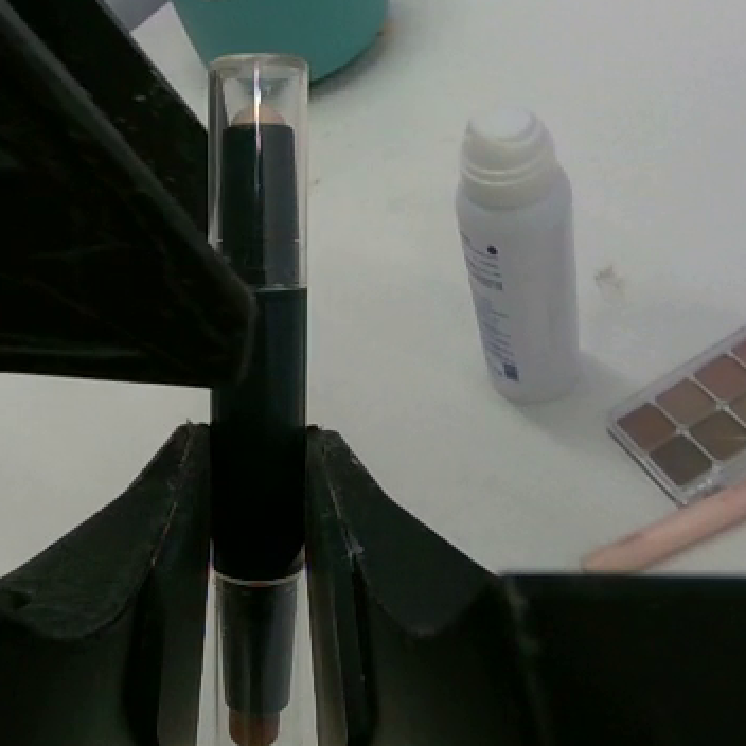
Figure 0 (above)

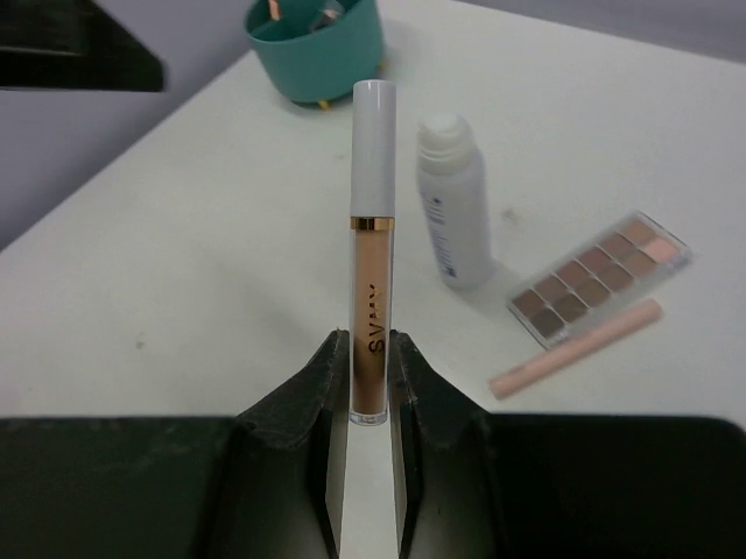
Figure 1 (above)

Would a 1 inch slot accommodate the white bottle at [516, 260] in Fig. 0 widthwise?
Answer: No.
